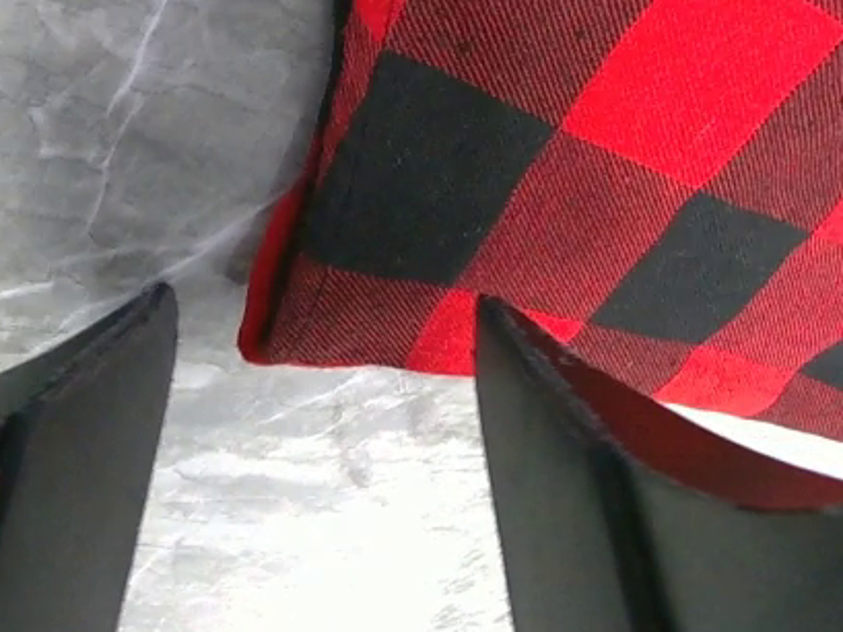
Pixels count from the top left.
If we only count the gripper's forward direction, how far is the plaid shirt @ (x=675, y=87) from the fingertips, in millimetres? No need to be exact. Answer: The plaid shirt @ (x=675, y=87) lies ahead of the gripper tips, along the gripper axis, by 25 millimetres.
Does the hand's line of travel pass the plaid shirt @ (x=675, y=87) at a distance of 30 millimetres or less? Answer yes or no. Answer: no
